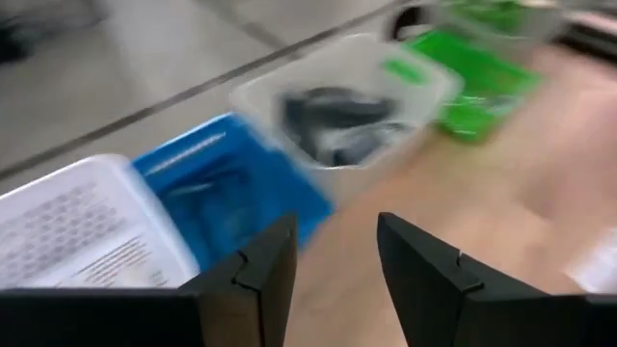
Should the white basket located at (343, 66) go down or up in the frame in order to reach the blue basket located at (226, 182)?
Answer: Down
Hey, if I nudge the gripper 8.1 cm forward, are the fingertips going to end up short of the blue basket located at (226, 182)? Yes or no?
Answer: Yes
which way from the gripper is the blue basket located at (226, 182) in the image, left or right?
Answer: Left
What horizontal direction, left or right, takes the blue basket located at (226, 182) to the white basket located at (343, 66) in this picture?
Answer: Right
